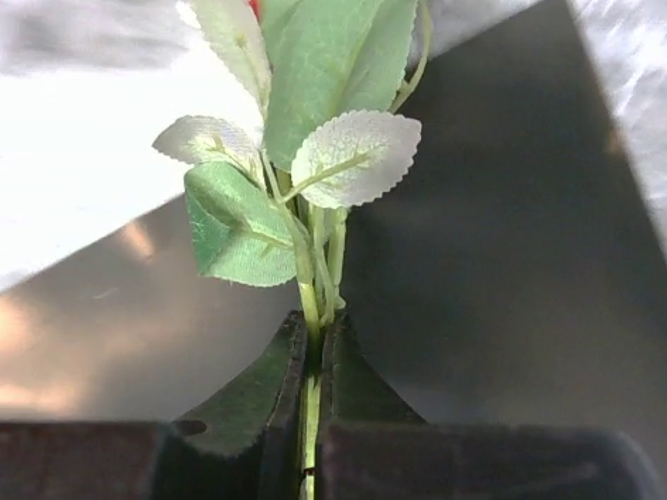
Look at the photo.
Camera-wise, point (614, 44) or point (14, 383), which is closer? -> point (614, 44)
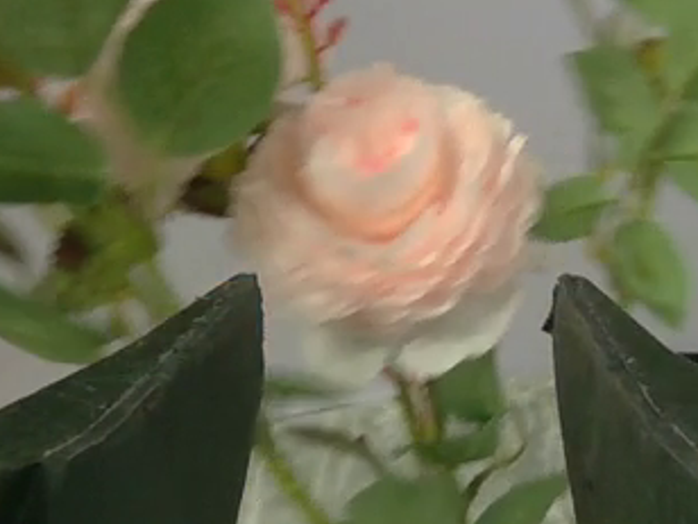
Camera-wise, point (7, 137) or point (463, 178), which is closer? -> point (7, 137)
